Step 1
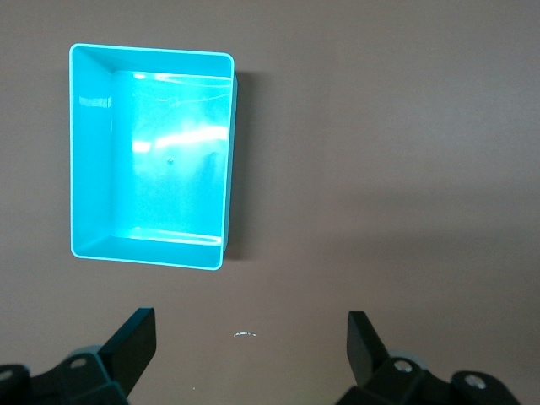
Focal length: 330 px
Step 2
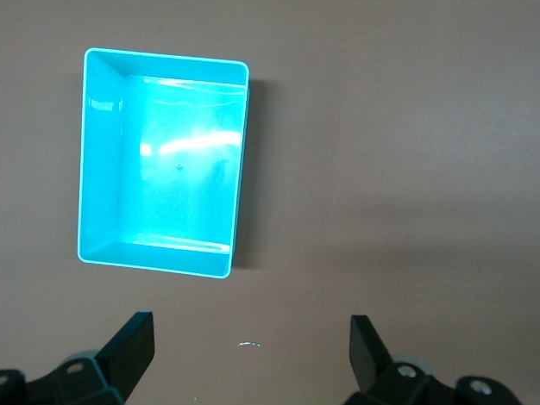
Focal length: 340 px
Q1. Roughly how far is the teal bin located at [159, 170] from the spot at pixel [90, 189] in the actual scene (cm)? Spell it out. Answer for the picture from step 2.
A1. Twelve centimetres.

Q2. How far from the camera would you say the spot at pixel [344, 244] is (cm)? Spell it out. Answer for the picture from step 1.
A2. Sixty centimetres.

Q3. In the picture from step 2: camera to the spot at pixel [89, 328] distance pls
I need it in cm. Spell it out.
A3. Sixty-four centimetres.

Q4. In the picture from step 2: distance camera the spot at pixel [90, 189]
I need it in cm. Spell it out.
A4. Fifty-three centimetres.

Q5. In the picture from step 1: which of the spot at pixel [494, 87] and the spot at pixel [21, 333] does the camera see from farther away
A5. The spot at pixel [21, 333].

